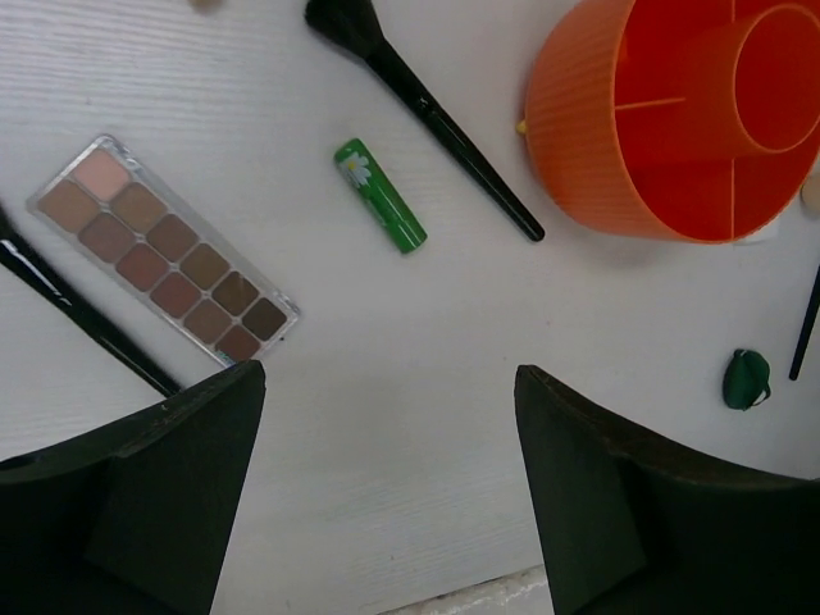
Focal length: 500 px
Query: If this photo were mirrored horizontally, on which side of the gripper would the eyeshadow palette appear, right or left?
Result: Right.
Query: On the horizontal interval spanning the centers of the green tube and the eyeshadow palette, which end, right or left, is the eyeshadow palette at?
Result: Left.
